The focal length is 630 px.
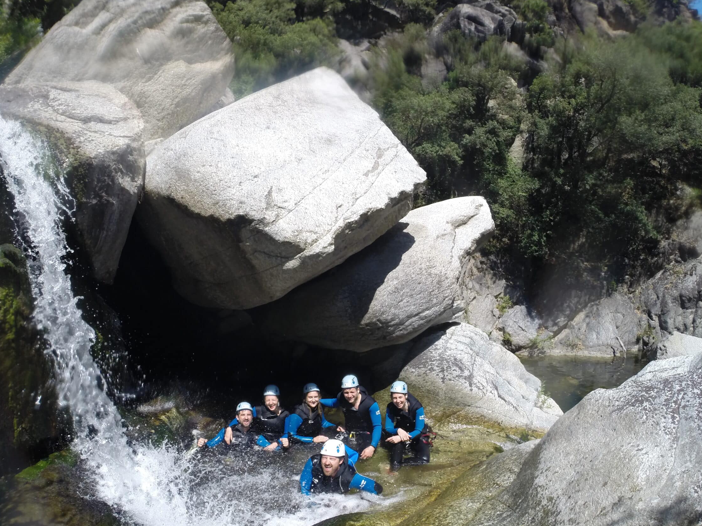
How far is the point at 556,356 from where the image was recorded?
1722cm

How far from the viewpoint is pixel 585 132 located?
19899 mm

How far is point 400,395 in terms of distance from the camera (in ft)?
23.7

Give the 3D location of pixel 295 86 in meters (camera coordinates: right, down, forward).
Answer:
(-0.75, -2.37, 8.41)

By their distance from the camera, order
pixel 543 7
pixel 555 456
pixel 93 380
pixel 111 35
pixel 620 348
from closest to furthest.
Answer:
pixel 555 456, pixel 93 380, pixel 111 35, pixel 620 348, pixel 543 7

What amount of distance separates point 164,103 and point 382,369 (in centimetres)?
493

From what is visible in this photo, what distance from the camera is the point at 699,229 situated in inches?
781

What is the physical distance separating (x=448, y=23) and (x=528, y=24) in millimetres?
3346

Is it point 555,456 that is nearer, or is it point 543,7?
point 555,456

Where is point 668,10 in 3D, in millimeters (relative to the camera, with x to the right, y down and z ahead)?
(13477, -10762, 27041)

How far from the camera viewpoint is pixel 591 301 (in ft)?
62.8

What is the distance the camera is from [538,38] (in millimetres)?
25780

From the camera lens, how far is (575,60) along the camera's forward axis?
20813 millimetres

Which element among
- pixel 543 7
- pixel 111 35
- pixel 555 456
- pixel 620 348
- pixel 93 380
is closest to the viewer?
pixel 555 456

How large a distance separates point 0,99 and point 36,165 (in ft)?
3.05

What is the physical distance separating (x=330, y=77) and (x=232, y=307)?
3544mm

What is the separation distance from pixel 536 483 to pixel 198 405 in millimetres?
4965

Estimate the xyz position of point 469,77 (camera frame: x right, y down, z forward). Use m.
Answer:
(3.84, -6.05, 20.58)

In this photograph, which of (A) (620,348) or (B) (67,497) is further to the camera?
(A) (620,348)

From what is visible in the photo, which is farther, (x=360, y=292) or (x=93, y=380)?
(x=360, y=292)

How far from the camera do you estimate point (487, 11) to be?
88.2 ft

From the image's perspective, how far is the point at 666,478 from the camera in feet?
12.1

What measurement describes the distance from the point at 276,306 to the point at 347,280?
1182 mm
